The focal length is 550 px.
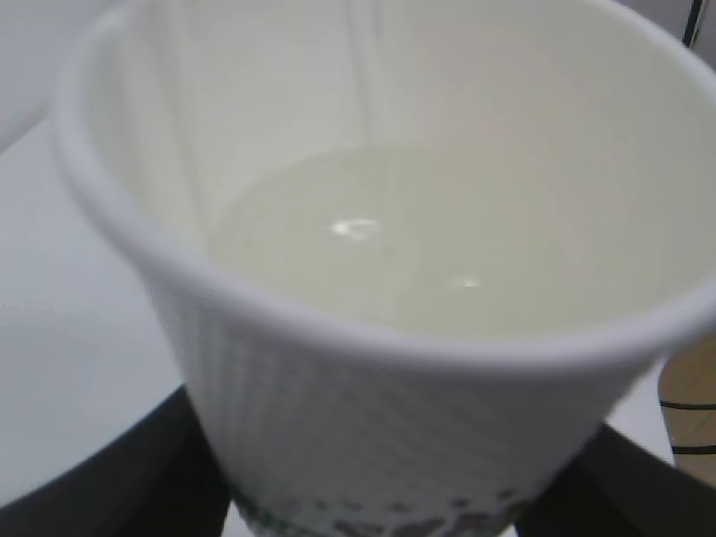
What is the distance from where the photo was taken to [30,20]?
566 millimetres

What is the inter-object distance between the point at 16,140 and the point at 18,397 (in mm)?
355

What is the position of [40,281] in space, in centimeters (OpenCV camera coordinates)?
(-23.2, 2.3, 40.6)

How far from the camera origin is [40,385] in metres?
0.34

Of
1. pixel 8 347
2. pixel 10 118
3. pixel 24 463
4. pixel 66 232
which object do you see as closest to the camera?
pixel 24 463

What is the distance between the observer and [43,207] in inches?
18.79

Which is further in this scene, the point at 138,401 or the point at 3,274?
the point at 3,274

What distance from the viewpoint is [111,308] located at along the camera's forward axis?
0.38m

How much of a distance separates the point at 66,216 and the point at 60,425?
0.21 meters

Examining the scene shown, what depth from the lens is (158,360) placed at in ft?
1.13

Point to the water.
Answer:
[414,241]

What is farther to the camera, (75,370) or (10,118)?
(10,118)

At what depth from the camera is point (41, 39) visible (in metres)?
0.59

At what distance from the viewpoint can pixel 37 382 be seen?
1.106 ft

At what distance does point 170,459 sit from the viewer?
78 mm

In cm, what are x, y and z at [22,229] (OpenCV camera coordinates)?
(-27.4, -1.7, 45.4)

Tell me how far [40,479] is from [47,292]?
15.0 centimetres

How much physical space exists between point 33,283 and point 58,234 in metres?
0.06
